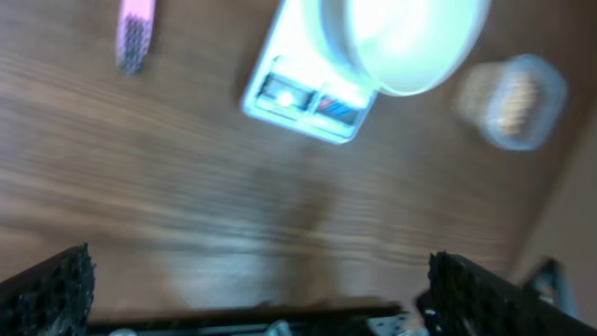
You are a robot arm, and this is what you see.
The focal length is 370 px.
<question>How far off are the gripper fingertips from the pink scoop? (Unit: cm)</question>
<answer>23.1 centimeters</answer>
